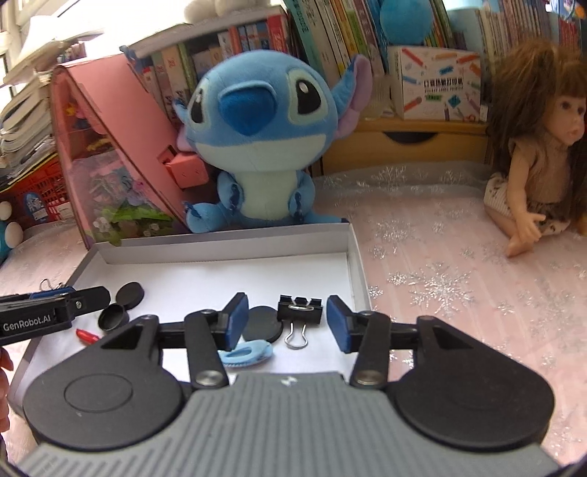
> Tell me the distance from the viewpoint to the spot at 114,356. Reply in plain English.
The camera depth at the spot at 114,356 is 2.2 in.
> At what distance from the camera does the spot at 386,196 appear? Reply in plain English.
The depth of the spot at 386,196 is 12.2 in.
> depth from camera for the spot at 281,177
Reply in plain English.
The estimated depth of the spot at 281,177 from the camera is 9.7 in.
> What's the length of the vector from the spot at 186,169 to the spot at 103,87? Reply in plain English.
The vector from the spot at 186,169 to the spot at 103,87 has a length of 5.4 in.
